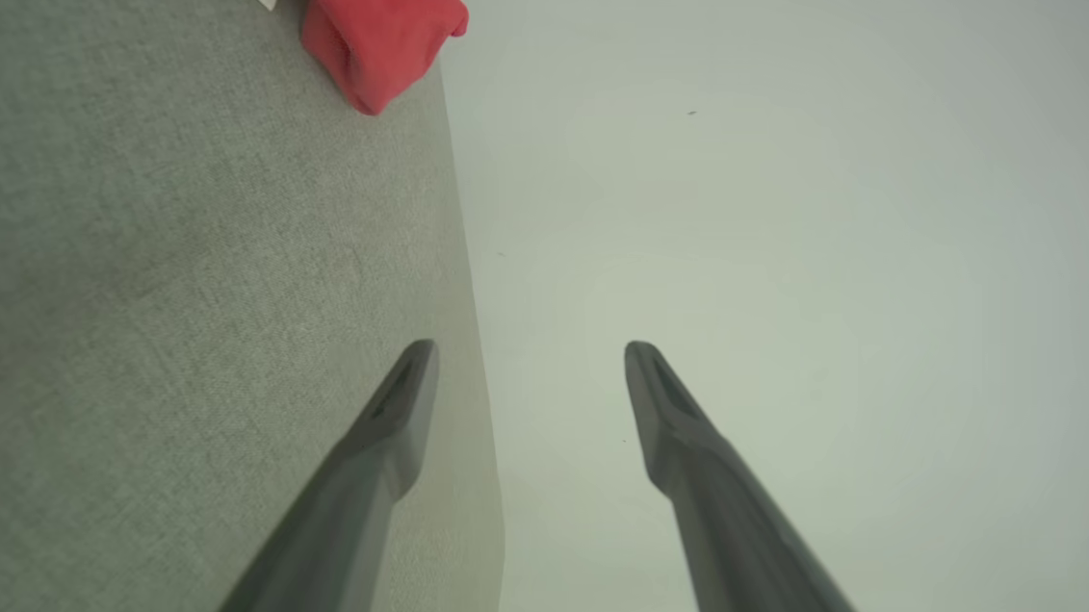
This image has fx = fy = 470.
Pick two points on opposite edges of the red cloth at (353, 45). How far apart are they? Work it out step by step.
Actual size ≈ 5.5 cm
Opposite edges: (303, 45), (441, 45)
Apparent size = 441 − 303 = 138 px
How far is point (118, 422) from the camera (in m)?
0.117
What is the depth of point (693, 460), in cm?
8.0
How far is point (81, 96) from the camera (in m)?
0.102
